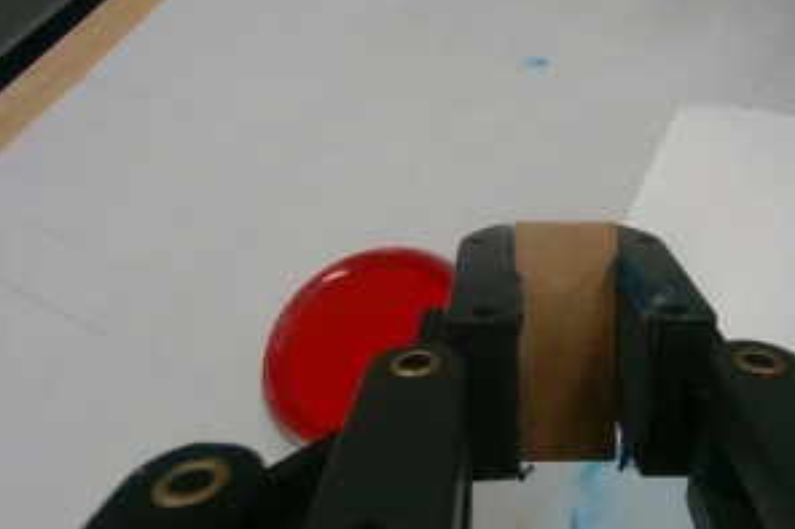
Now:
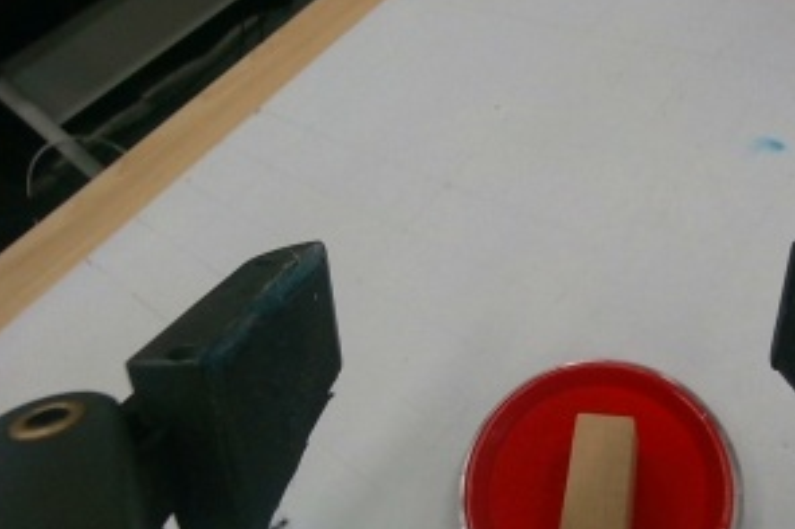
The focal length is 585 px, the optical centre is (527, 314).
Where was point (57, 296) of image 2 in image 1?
out of view
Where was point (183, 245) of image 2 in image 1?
[13, 210]
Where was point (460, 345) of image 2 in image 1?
[274, 258]
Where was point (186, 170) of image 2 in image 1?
[12, 142]
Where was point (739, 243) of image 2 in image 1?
[506, 145]
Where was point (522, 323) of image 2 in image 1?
[326, 233]
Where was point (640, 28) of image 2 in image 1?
out of view
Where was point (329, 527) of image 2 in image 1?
[161, 421]
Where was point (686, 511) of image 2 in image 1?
hidden
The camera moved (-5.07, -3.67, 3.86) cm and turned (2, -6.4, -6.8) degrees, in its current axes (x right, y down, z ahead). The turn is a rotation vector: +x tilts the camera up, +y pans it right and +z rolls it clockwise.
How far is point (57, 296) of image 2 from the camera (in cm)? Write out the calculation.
In image 1: out of view, so can't triangulate
Depth by eye ≈ 28.3 cm
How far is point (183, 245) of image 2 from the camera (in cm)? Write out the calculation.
In image 1: (13, 210)
Lens distortion: small
With the camera's turn undone = (13, 210) rotated by (-2, 6.4, 6.8) degrees = (134, 188)
Disparity in y = 188 - 245 = -57 px
Pixels from centre = 188 - 314 = -126 px
Depth = (focal length × move down - pixels from centre × move ahead) / disparity = (585 × (-3.67) - (-126) × 3.86) / (-57) = (-2146.95 - (-486.36)) / (-57) = -1660.59 / (-57) = 29.1 cm
